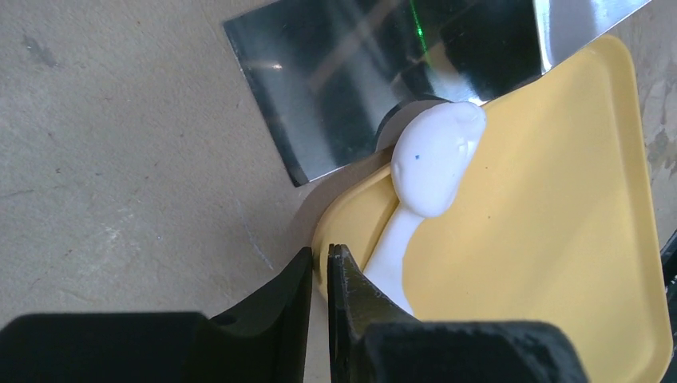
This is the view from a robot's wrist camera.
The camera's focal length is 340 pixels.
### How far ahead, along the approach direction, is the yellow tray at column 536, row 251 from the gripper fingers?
About 35 millimetres

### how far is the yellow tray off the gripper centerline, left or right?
Right: 130 millimetres

